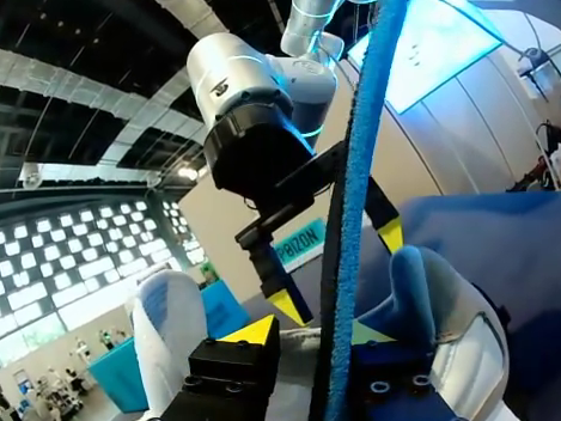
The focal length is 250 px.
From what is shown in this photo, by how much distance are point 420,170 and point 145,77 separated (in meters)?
5.66

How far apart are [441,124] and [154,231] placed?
8.09m

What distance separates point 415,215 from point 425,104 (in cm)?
168.3

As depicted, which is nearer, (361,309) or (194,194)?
(361,309)

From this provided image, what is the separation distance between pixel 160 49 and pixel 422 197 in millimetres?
5644

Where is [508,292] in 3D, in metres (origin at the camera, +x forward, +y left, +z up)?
(0.142, -0.194, -0.070)

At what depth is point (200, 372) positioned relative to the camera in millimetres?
72

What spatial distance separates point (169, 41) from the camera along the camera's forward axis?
4.04 metres

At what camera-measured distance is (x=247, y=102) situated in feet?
0.77

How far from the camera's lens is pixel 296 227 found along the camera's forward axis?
7.613ft

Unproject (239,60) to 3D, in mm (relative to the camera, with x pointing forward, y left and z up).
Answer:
(254, 51, 173)

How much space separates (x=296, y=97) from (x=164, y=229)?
8343mm

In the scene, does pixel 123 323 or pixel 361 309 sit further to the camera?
pixel 123 323

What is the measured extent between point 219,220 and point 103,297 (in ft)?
18.82

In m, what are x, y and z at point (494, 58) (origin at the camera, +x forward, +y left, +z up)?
(1.422, -1.979, 1.531)

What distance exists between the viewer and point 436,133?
1727mm

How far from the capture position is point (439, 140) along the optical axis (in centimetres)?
172.6

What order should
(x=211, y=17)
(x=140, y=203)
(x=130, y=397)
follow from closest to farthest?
(x=130, y=397)
(x=211, y=17)
(x=140, y=203)

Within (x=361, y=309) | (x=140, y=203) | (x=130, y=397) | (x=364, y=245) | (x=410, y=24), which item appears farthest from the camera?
(x=140, y=203)

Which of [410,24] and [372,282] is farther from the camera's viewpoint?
[410,24]

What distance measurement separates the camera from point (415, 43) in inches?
50.78

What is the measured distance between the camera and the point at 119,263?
6.29m

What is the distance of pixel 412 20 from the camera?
1.22 m
